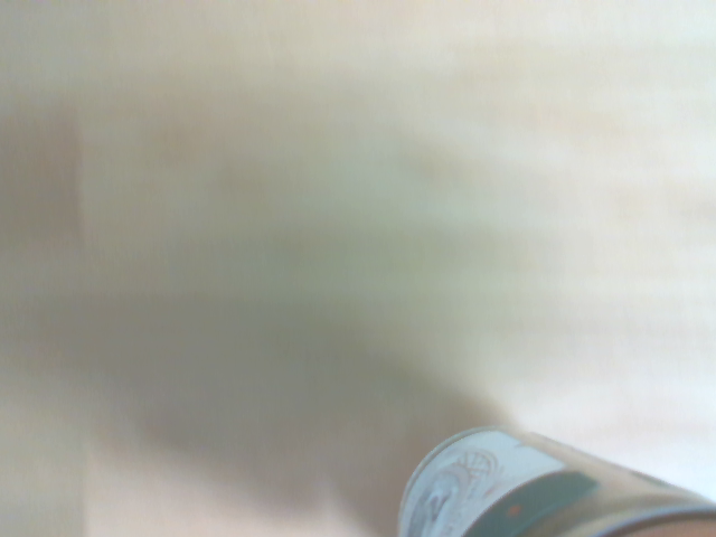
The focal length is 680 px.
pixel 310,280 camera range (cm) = 18
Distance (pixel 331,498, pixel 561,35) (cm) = 14
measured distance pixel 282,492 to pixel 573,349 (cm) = 8
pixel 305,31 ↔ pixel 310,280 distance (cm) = 7
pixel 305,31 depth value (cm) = 19
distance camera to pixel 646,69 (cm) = 19
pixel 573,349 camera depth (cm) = 18
